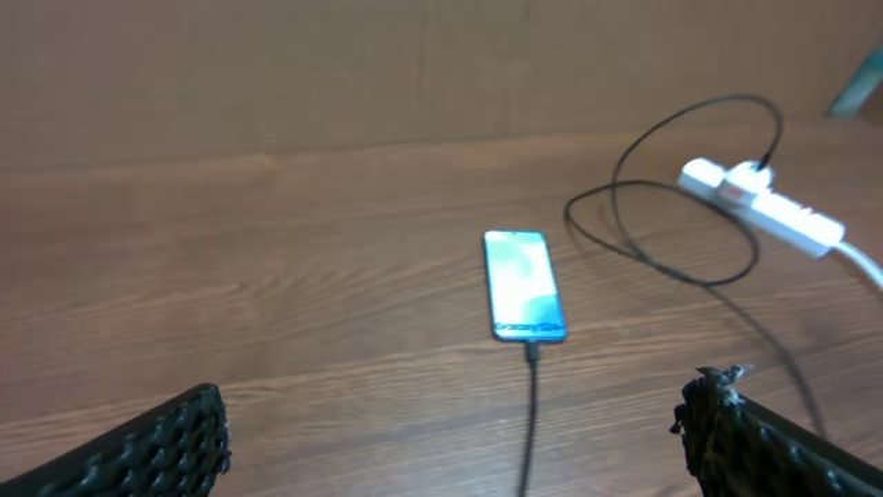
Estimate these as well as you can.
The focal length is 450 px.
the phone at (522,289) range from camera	49 cm
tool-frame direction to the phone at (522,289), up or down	Down
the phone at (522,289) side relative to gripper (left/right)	Right
